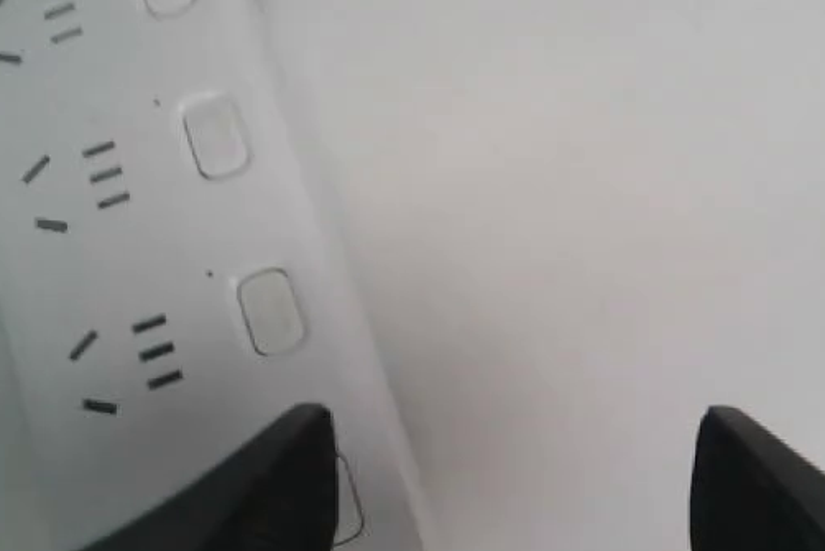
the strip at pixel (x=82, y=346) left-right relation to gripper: Left
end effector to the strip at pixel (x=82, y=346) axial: 0.058 metres
